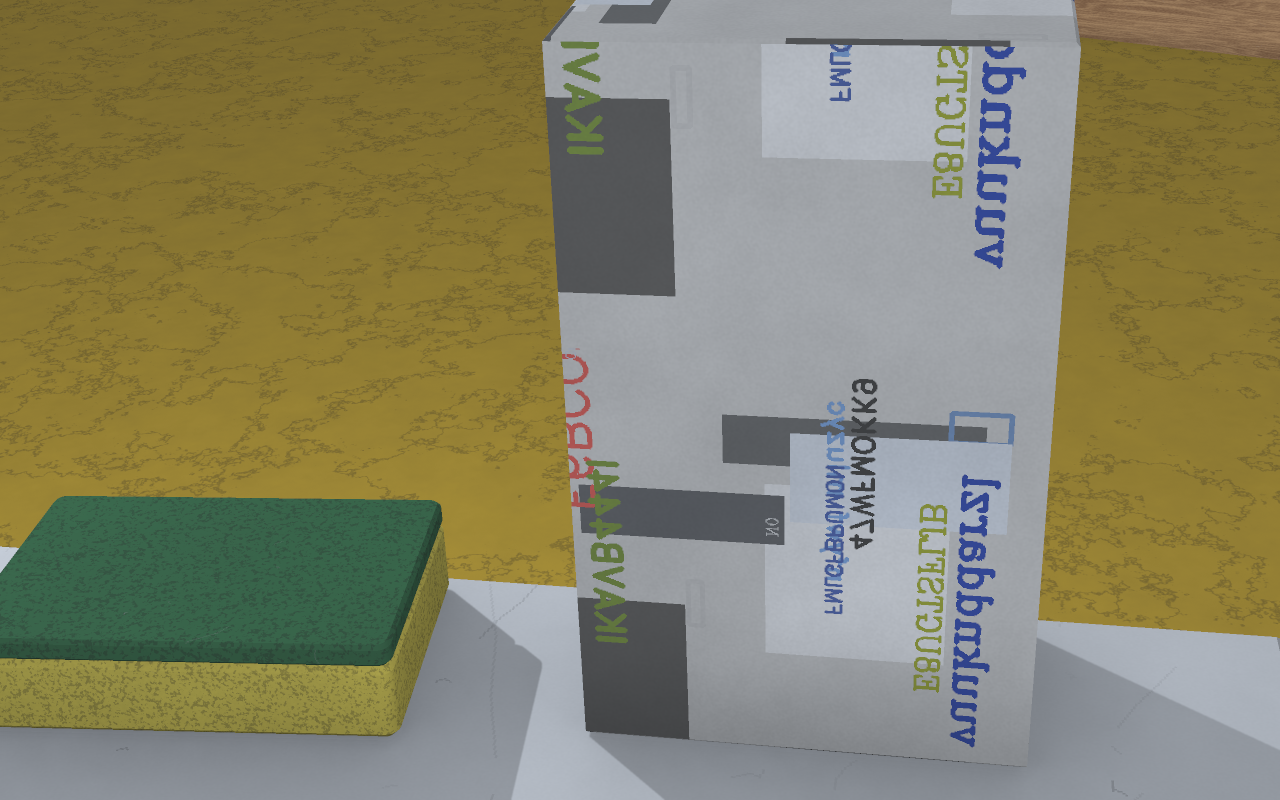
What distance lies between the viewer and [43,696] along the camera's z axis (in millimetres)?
433

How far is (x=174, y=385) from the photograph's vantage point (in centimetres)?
228.8

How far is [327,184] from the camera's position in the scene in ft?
9.684

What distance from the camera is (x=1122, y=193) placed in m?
2.776

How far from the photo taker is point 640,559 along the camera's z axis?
15.94 inches

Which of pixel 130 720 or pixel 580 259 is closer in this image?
pixel 580 259

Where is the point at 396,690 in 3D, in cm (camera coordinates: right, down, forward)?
(-5.8, 7.0, 42.7)

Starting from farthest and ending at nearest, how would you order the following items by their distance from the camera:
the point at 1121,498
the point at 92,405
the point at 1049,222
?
the point at 92,405 > the point at 1121,498 > the point at 1049,222

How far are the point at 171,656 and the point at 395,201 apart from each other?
2.488 meters

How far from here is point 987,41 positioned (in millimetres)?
339

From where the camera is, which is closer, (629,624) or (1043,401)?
(1043,401)

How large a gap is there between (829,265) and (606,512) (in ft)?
0.259

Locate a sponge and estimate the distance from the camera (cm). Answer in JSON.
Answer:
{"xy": [221, 614], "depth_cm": 43.3}

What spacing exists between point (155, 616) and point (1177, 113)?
9.628 feet

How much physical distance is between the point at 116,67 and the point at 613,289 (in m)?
3.489

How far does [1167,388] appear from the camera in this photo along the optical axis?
217.5 centimetres

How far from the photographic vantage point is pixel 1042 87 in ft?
1.116

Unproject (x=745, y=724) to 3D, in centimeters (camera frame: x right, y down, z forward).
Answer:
(2.5, 7.7, 42.1)
